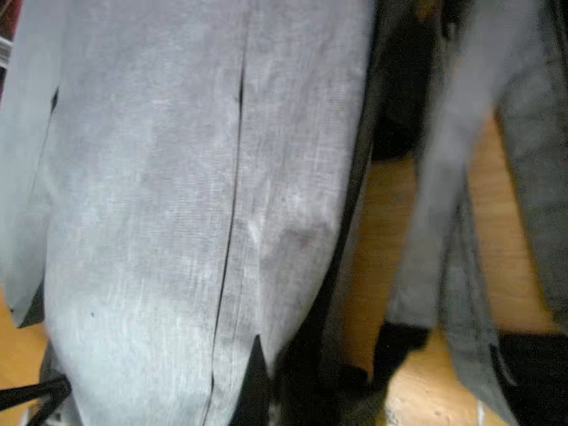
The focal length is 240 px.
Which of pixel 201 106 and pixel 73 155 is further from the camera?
pixel 73 155

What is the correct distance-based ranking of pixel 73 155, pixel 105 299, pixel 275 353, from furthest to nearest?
pixel 73 155, pixel 105 299, pixel 275 353

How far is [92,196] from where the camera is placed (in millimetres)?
148

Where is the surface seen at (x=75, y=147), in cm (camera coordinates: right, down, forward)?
(-15.6, -4.5, 16.5)

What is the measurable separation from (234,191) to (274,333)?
56 mm

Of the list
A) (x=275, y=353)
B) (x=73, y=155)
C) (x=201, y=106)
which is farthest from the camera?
(x=73, y=155)

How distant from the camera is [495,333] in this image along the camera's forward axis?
9.5cm

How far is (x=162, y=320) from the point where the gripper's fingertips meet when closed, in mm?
60

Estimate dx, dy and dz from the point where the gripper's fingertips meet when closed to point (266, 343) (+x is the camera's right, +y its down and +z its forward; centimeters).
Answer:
(0.1, -0.6, -0.7)

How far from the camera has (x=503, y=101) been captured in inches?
3.93

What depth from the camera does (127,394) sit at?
0.14 metres

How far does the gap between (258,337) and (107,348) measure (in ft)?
0.38

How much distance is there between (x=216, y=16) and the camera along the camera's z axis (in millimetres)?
106

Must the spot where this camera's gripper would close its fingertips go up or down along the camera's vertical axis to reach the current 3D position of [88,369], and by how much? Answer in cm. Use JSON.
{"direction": "down", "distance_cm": 5.1}

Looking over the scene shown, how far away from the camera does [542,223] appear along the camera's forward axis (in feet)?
0.31

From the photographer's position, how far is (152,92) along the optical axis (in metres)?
0.12

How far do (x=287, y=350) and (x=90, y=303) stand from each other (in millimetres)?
141

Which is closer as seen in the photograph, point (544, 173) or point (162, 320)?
point (544, 173)

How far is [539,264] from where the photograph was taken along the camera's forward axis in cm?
9.4

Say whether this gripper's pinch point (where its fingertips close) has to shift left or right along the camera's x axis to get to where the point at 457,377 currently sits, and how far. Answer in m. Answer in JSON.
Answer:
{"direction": "right", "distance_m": 0.077}

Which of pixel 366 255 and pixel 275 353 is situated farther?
pixel 366 255

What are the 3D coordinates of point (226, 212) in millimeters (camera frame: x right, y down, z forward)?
(-26, 0, 104)

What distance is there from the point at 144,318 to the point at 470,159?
16.9 centimetres

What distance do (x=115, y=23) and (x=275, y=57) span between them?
5.08 inches

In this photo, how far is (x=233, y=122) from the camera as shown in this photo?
10.1 cm

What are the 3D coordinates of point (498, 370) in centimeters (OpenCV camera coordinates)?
(7.7, 5.3, 9.3)

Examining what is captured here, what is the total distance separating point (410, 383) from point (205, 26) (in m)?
0.18
